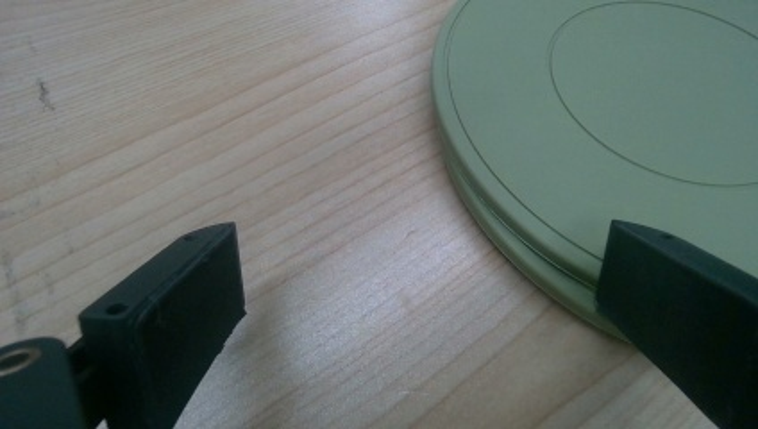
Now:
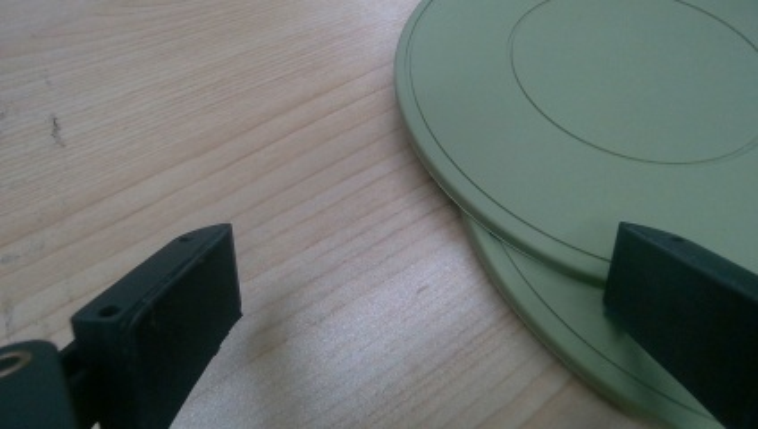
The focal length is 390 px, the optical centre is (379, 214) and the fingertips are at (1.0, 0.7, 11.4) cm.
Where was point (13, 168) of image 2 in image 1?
[2, 130]
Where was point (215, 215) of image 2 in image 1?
[211, 173]
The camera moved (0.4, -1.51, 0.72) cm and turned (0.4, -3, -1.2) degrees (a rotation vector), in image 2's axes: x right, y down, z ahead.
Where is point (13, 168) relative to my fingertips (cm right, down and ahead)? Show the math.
Same point in image 1: (2, 130)
Lens distortion: small
Without the rotation = (2, 130) rotated by (-0.4, 3, 1.2) degrees = (42, 129)
Shift in y = 129 - 168 = -39 px
Pixels from centre = 129 - 214 = -85 px
Depth = (focal length · move down - pixels from centre · move ahead) / shift = (390 · (-1.51) - (-85) · 0.72) / (-39) = (-588.9 - (-61.2)) / (-39) = -527.7 / (-39) = 13.5 cm
Right of the camera = (x - centre x) · depth / focal length = (13 - 379) · 13.5 / 390 = -12.7 cm
Down from the camera = (y - centre y) · depth / focal length = (168 - 214) · 13.5 / 390 = -1.6 cm
Offset = (right, down, depth) - fingertips = (-12.7, -1.6, 13.5) - (1.0, 0.7, 11.4) = (-13.7, -2.3, 2.1) cm
If I closed now, would that point be between the fingertips? no
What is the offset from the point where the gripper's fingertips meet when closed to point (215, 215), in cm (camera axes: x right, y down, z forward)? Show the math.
Same point in image 1: (211, 173)
Lens distortion: small
Without the rotation = (211, 173) rotated by (-0.4, 3, 1.2) degrees = (236, 173)
Shift in y = 173 - 215 = -42 px
Pixels from centre = 173 - 214 = -41 px
Depth = (focal length · move down - pixels from centre · move ahead) / shift = (390 · (-1.51) - (-41) · 0.72) / (-42) = (-588.9 - (-29.52)) / (-42) = -559.38 / (-42) = 13.3 cm
Right of the camera = (x - centre x) · depth / focal length = (215 - 379) · 13.3 / 390 = -5.6 cm
Down from the camera = (y - centre y) · depth / focal length = (215 - 214) · 13.3 / 390 = 0.0 cm
Offset = (right, down, depth) - fingertips = (-5.6, 0.0, 13.3) - (1.0, 0.7, 11.4) = (-6.6, -0.7, 1.9) cm
If I closed now, would that point be between the fingertips? no
